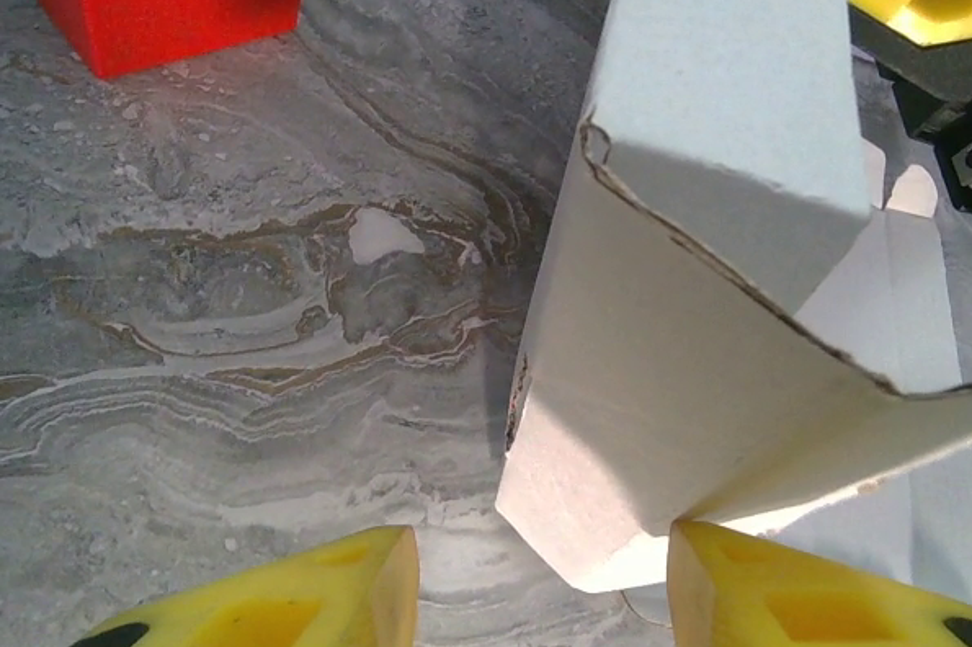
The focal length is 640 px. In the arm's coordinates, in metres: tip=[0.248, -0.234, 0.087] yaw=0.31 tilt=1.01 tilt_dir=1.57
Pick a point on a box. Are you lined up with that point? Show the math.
Box: at (703, 366)
Going straight down, the gripper lands at: (405, 596)
Error right in the image: about 0.001 m
Error up in the image: about 0.016 m
Image right, in the arm's axes = (cos(yaw), sin(yaw)) = (cos(0.31), sin(0.31)) = (0.952, 0.305)
Image up, in the arm's axes = (-sin(yaw), cos(yaw)) = (-0.305, 0.952)
Move = error right * image right + error up * image up = 0.001 * (0.952, 0.305) + 0.016 * (-0.305, 0.952) = (-0.004, 0.016) m
New position = tip + move = (0.248, -0.234) + (-0.004, 0.016) = (0.244, -0.218) m
Distance to move = sqrt((-0.004)^2 + 0.016^2) = 0.016 m
Lined up (within 0.02 m)? 0.016 < 0.02, so yes
